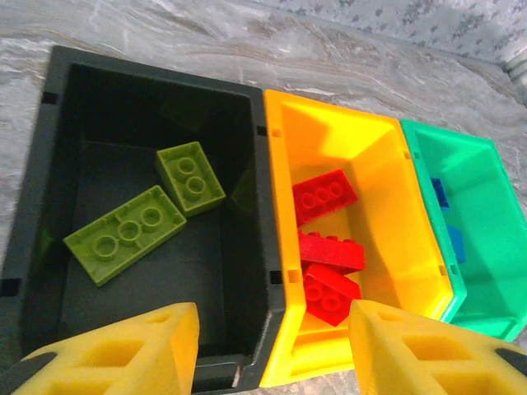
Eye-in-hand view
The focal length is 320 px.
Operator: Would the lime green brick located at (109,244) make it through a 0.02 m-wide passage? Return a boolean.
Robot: False
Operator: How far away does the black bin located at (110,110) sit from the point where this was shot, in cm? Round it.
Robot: Approx. 20 cm
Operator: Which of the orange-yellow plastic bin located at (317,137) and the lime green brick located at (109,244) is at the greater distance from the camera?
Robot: The orange-yellow plastic bin
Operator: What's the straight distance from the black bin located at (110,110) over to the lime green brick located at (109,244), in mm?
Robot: Approx. 84 mm
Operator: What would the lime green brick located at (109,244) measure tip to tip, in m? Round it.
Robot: Approx. 0.06 m
